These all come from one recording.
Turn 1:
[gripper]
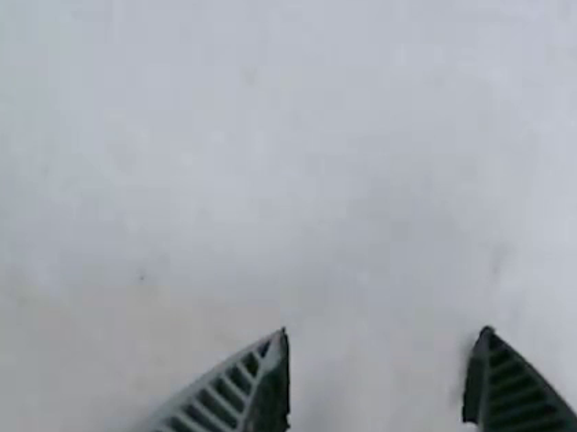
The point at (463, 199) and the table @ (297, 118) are 4.9 centimetres apart.
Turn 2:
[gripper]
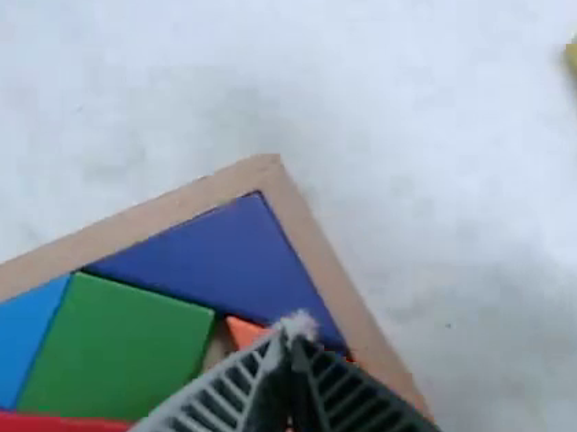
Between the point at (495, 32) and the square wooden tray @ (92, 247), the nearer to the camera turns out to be the square wooden tray @ (92, 247).
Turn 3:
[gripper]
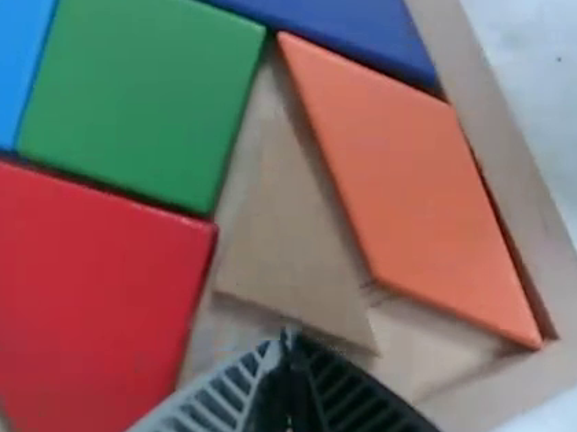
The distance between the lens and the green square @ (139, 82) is 11.6 centimetres.
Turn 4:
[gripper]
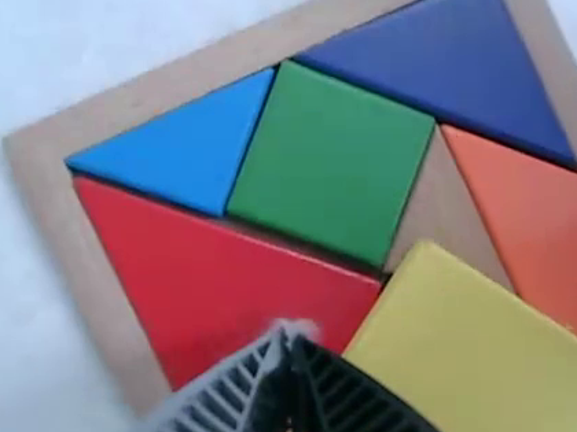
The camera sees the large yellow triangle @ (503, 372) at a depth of 12.1 centimetres.
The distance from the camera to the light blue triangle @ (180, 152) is 13.1 centimetres.
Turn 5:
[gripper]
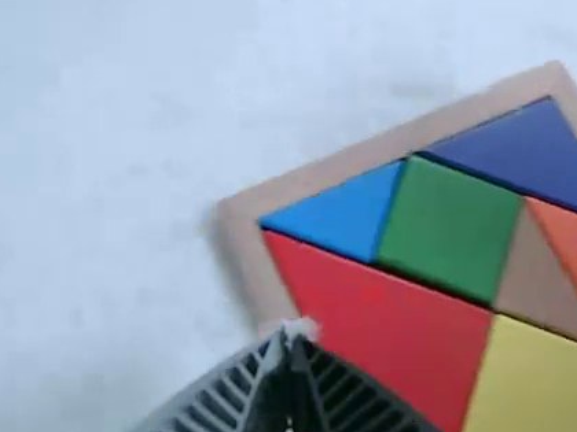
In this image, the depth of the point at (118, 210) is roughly 18.8 centimetres.
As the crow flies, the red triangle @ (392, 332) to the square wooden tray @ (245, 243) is 4.8 centimetres.
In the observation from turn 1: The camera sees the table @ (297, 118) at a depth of 16.3 centimetres.
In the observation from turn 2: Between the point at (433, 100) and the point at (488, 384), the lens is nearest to the point at (488, 384).
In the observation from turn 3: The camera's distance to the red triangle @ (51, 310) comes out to 12.0 centimetres.
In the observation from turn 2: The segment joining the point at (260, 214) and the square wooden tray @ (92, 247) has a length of 4.4 centimetres.
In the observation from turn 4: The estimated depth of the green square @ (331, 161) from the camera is 13.1 centimetres.
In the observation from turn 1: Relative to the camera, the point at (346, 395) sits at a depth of 15.1 centimetres.
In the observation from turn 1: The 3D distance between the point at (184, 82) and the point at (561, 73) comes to 10.2 centimetres.
